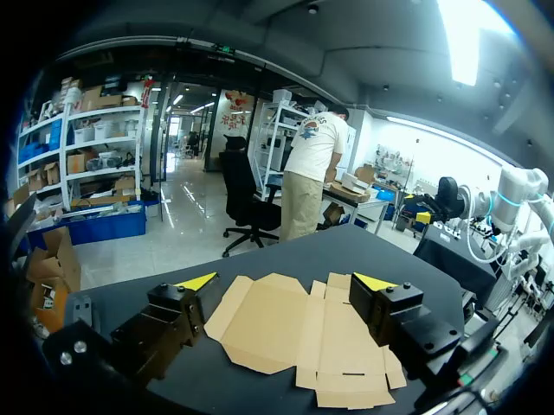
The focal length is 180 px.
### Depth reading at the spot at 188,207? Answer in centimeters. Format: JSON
{"estimate_cm": 244.4}

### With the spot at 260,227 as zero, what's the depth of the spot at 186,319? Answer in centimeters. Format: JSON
{"estimate_cm": -153.9}

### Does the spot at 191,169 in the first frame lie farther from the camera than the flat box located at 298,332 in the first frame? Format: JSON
{"estimate": true}

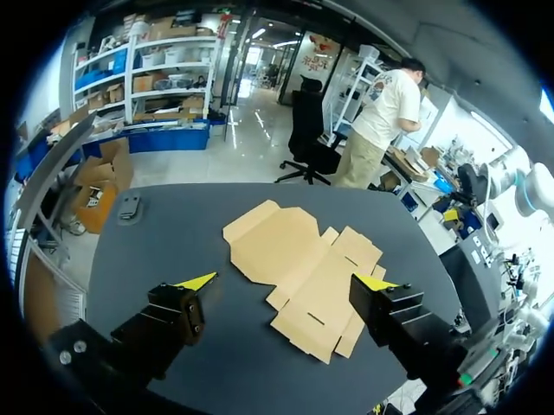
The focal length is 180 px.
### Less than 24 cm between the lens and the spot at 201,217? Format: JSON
{"estimate": false}

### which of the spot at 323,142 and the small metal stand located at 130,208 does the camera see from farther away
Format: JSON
{"estimate": "spot at 323,142"}

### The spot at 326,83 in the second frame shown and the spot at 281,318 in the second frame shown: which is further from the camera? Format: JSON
{"estimate": "spot at 326,83 in the second frame shown"}

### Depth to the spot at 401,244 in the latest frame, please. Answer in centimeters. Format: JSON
{"estimate_cm": 56.8}

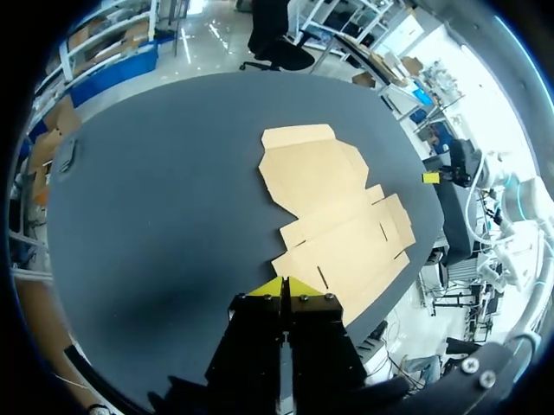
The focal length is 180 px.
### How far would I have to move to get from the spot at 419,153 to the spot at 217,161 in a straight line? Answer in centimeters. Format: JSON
{"estimate_cm": 331.6}

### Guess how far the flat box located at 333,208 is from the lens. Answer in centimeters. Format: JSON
{"estimate_cm": 33.9}

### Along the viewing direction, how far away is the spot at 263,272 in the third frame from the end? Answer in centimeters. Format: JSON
{"estimate_cm": 46.2}

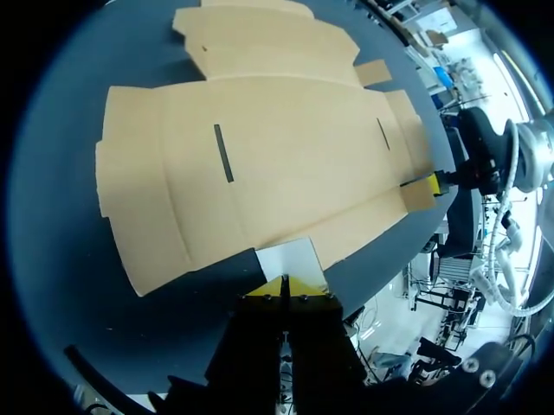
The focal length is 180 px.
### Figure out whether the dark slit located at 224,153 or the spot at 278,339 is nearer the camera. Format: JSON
{"estimate": "spot at 278,339"}

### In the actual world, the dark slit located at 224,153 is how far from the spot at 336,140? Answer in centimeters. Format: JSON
{"estimate_cm": 10.2}

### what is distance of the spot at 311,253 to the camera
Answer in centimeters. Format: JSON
{"estimate_cm": 12.4}

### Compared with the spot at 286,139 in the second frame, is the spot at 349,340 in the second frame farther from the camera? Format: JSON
{"estimate": false}

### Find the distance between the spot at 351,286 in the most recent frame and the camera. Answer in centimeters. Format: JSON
{"estimate_cm": 15.7}

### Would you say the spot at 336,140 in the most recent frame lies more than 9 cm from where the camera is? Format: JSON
{"estimate": true}

